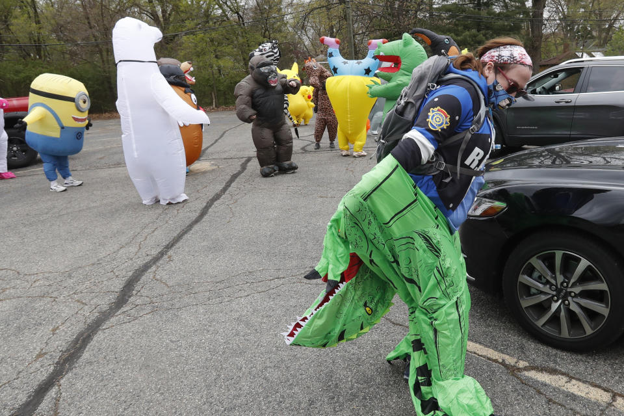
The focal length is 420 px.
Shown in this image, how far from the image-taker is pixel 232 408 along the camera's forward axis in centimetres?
222

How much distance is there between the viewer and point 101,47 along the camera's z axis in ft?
91.9

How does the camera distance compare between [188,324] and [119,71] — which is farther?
[119,71]

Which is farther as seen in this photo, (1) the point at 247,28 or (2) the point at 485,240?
(1) the point at 247,28

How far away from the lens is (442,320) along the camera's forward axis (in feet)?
5.52

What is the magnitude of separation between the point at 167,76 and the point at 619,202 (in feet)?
23.2

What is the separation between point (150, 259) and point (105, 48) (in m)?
28.9

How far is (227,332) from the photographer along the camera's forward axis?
293 cm

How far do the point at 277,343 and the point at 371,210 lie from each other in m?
1.51

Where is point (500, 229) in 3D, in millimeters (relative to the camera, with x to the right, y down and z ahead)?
(1186, 137, 2613)

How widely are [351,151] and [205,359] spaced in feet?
25.9

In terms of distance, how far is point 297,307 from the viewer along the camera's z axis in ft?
10.5

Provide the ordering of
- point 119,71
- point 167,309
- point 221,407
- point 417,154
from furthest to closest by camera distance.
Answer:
point 119,71
point 167,309
point 221,407
point 417,154

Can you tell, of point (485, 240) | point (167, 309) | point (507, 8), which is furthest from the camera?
point (507, 8)

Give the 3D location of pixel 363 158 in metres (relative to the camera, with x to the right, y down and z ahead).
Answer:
(1.10, -1.06, 8.83)

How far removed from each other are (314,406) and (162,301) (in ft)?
5.87

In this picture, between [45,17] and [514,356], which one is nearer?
[514,356]

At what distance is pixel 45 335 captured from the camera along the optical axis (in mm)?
3047

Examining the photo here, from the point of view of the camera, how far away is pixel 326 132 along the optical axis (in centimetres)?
1352

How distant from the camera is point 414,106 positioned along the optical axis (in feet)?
5.87

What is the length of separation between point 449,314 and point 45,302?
3.43 m

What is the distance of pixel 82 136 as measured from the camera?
7281 mm

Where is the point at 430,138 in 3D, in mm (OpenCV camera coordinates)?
(463, -270, 1622)
